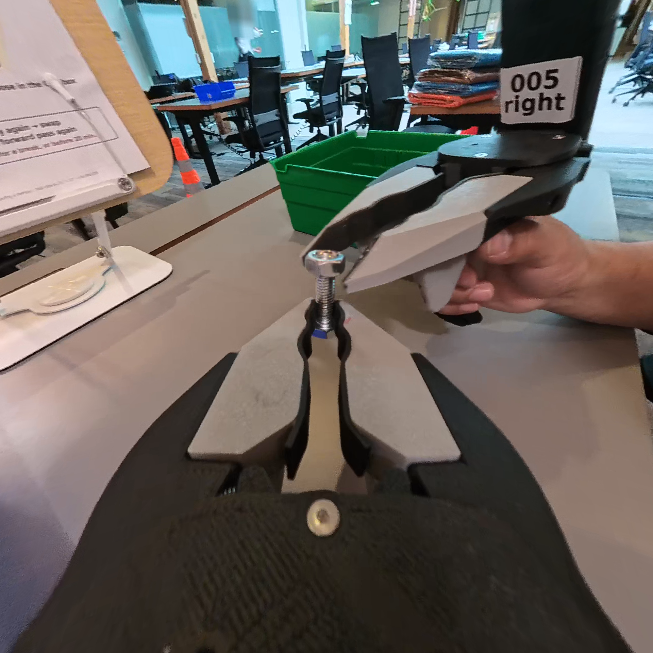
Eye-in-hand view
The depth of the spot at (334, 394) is 230 millimetres.
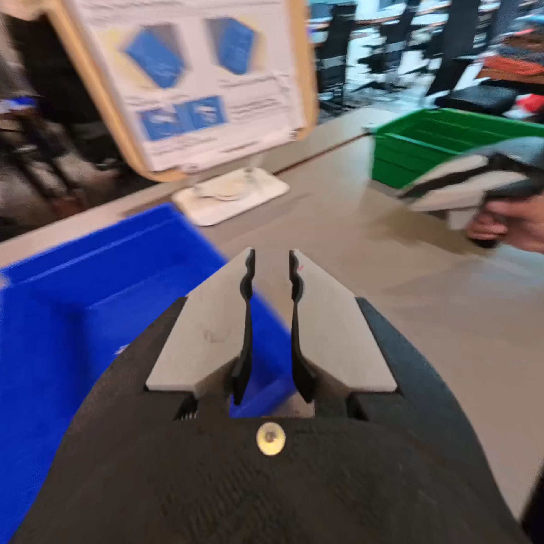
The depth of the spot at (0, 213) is 1982 millimetres.
